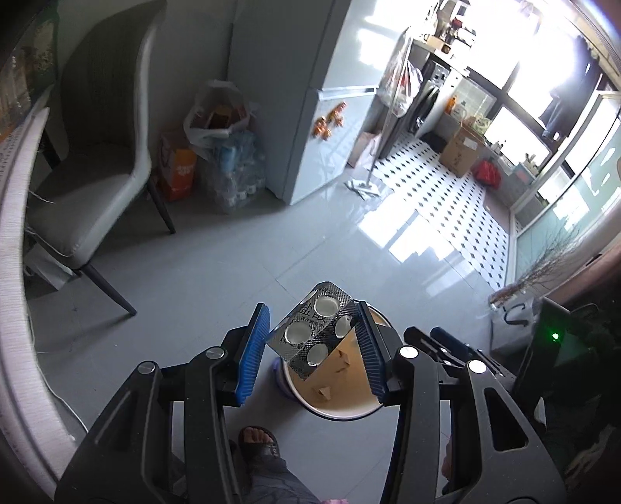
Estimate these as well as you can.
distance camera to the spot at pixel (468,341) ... 0.935 metres
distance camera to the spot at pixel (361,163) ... 1.406 metres
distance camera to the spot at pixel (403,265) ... 1.098 metres
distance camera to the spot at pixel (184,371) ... 0.067 metres
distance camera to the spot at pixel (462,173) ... 1.845 metres
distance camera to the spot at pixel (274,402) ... 0.650 metres
